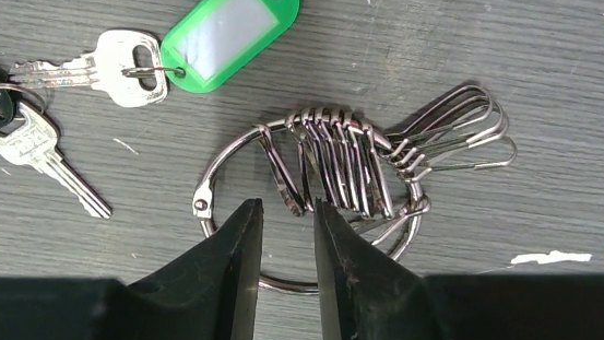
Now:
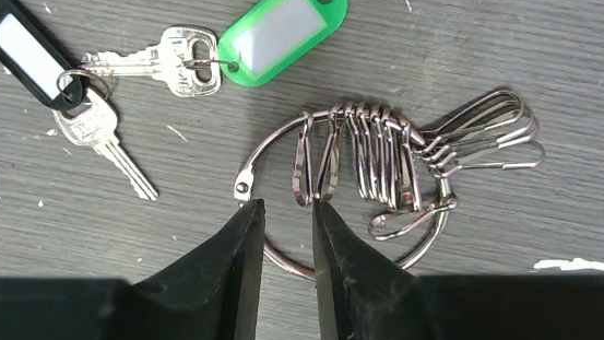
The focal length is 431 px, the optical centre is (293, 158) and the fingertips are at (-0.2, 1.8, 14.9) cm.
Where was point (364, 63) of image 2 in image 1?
[323, 62]
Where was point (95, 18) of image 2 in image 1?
[20, 24]
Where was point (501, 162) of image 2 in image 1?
[473, 160]
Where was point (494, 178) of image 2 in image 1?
[466, 176]
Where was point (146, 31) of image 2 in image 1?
[79, 36]
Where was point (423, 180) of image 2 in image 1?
[393, 184]
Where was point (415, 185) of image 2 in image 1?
[385, 190]
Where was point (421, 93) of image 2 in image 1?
[385, 91]
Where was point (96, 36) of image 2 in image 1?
[23, 44]
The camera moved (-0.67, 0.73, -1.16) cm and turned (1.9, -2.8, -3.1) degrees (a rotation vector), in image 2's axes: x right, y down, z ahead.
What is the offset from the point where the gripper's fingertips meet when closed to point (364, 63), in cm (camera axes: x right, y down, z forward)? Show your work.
Match in image 1: (323, 62)
Lens distortion: small
Corrected for the turn = (323, 62) rotated by (-1.9, 2.8, 3.1) degrees = (349, 79)
Disparity in y = 79 - 63 = 16 px
Pixels from centre = 79 - 158 = -79 px
Depth = (focal length * move down - pixels from centre * move ahead) / disparity = (431 * 0.73 - (-79) * (-1.16)) / 16 = (314.63 - 91.64) / 16 = 222.99 / 16 = 13.9 cm
Right of the camera = (x - centre x) * depth / focal length = (364 - 293) * 13.9 / 431 = 2.3 cm
Down from the camera = (y - centre y) * depth / focal length = (63 - 158) * 13.9 / 431 = -3.1 cm
Offset = (right, down, depth) - fingertips = (2.3, -3.1, 13.9) - (-0.2, 1.8, 14.9) = (2.5, -4.9, -1.0) cm
Between the fingers? no
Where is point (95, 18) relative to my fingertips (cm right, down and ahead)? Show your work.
Match in image 1: (20, 24)
Lens distortion: small
Corrected for the turn = (20, 24) rotated by (-1.9, 2.8, 3.1) degrees = (58, 30)
Disparity in x = 58 - 95 = -37 px
Pixels from centre = 58 - 293 = -235 px
Depth = (focal length * move right - pixels from centre * move ahead) / disparity = (431 * (-0.67) - (-235) * (-1.16)) / (-37) = (-288.77 - 272.6) / (-37) = -561.37 / (-37) = 15.2 cm
Right of the camera = (x - centre x) * depth / focal length = (95 - 293) * 15.2 / 431 = -7.0 cm
Down from the camera = (y - centre y) * depth / focal length = (18 - 158) * 15.2 / 431 = -4.9 cm
Offset = (right, down, depth) - fingertips = (-7.0, -4.9, 15.2) - (-0.2, 1.8, 14.9) = (-6.8, -6.7, 0.3) cm
Between the fingers? no
